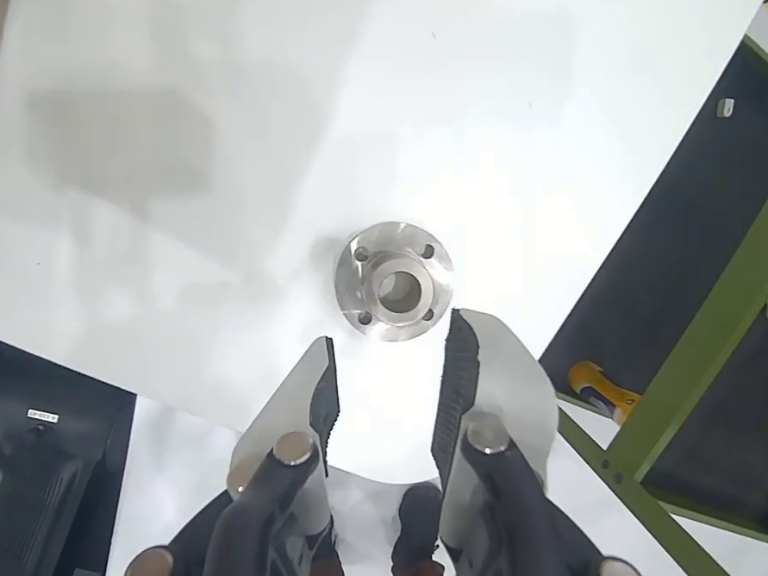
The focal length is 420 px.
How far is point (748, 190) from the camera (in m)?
0.691
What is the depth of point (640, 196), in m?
0.196
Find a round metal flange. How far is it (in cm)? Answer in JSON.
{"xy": [394, 276], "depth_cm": 18.9}
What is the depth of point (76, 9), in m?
0.149
